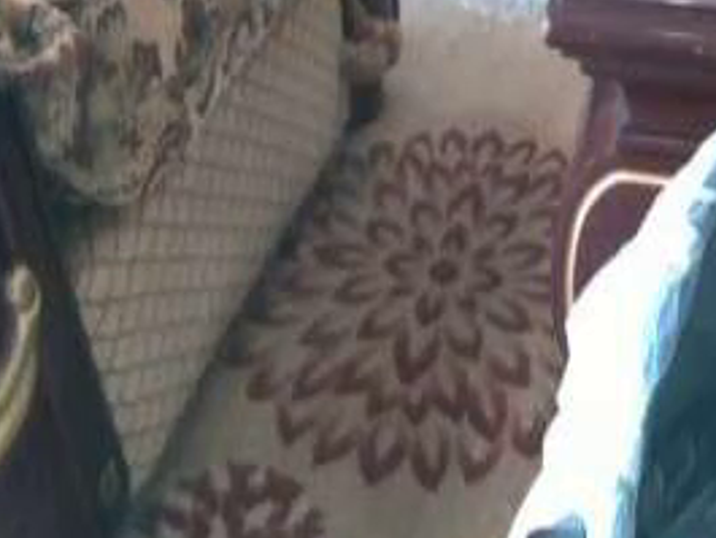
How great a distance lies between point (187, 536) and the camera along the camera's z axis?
3.143ft

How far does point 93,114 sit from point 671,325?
0.661 meters

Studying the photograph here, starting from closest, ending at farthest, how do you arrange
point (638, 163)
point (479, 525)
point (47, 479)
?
point (638, 163), point (47, 479), point (479, 525)

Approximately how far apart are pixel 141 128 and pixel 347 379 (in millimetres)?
390

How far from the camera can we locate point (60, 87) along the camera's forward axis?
2.350 ft

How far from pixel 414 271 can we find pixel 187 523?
1.265 feet

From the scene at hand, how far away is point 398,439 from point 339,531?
114 millimetres

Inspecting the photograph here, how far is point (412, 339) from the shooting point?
110.9 centimetres

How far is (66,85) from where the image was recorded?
2.345ft

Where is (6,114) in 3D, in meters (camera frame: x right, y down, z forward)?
(-0.242, -0.083, 0.684)

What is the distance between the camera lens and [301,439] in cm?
103.0

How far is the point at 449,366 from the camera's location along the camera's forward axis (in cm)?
107.4

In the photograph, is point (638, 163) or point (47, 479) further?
point (47, 479)

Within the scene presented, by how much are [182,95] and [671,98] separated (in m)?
0.471

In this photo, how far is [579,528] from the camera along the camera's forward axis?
6.09 inches

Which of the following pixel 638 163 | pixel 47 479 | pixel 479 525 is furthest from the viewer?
pixel 479 525

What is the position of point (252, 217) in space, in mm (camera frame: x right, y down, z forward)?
(-118, -47, 1094)

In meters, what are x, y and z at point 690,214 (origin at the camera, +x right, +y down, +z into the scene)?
(0.066, -0.008, 0.166)

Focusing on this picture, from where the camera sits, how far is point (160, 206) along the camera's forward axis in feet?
2.953

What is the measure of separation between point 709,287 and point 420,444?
0.840 metres

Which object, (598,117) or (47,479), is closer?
(598,117)

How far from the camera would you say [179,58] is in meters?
0.807

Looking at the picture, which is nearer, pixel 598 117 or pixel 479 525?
pixel 598 117
